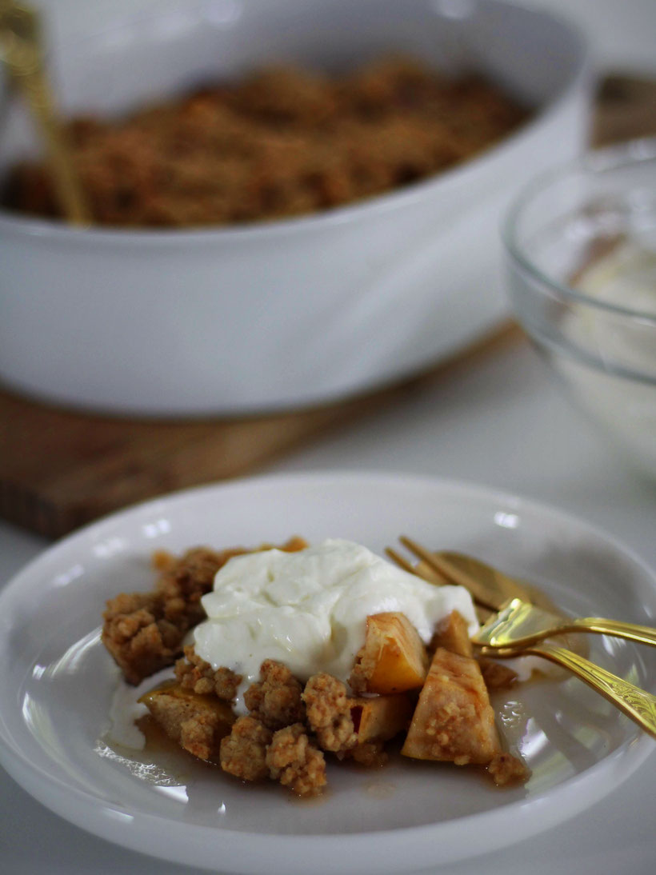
Could you tell me how long the whipped cream dollop located at (312,610) is in the real world? No need to be exact. Answer: 7 cm
Of the baked crumble in dish located at (274,145) and the whipped cream dollop located at (312,610), which one is farther from the camera? Answer: The baked crumble in dish
From this vantage point, how far off is the gold fork tine located at (432,578)? No need to be exact. Answer: 50 cm
